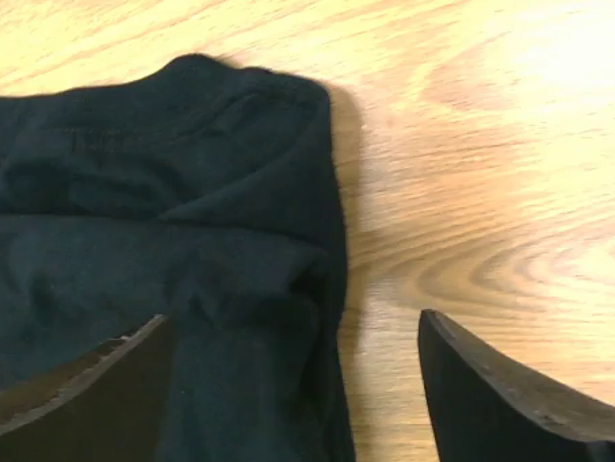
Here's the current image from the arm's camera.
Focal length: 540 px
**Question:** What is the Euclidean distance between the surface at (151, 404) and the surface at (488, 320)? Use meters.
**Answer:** 0.13 meters

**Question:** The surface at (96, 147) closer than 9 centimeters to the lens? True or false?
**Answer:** false

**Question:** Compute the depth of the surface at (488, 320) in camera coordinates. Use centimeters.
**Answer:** 20 centimeters

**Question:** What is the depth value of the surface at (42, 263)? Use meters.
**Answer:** 0.19 meters

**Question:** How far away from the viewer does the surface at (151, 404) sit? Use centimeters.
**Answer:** 13 centimeters

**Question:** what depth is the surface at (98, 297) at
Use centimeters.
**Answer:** 19 centimeters

